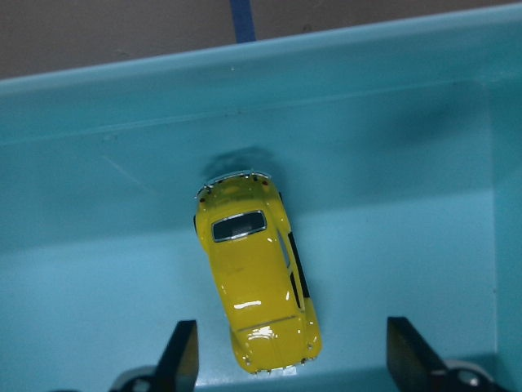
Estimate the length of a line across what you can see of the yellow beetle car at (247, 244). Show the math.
Physical span ≈ 10.5 cm
Opposite edges: (226, 174), (286, 367)
Span in the image = √((286 − 226)² + (367 − 174)²) = 202 px
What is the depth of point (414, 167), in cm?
20.2
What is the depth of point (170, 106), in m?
0.163
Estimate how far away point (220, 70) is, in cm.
11.0
